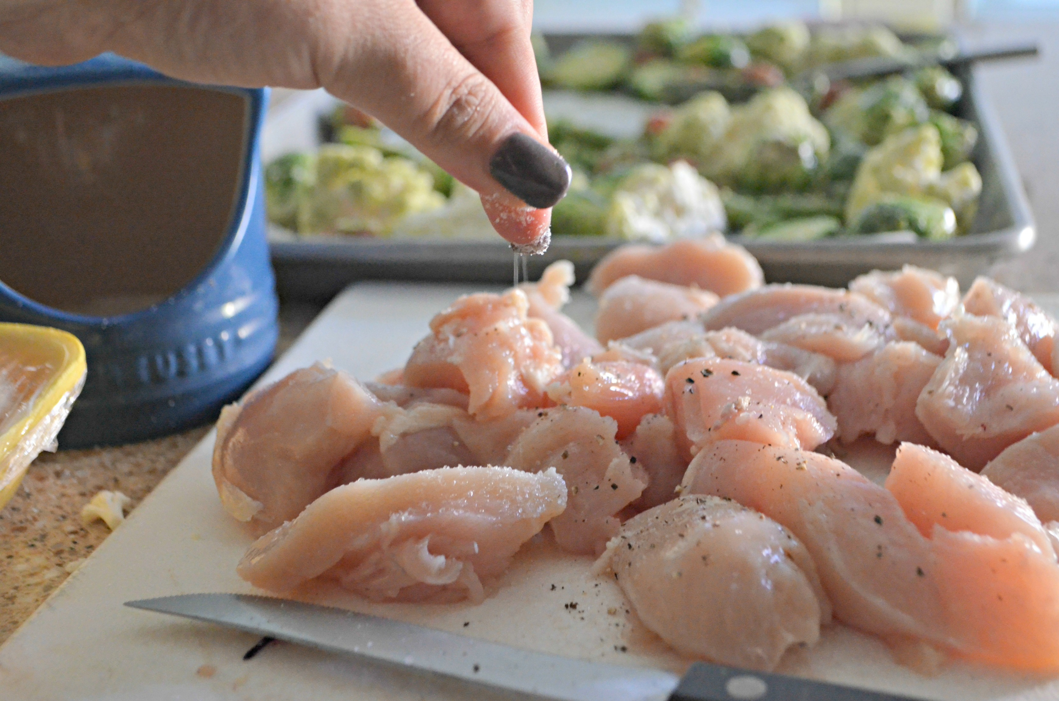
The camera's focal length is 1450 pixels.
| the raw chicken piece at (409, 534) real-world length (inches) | 3.3 |
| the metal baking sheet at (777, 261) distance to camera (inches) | 20.5 |
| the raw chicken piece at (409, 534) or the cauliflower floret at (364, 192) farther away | cauliflower floret |
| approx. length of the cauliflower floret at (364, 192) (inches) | 2.2 |
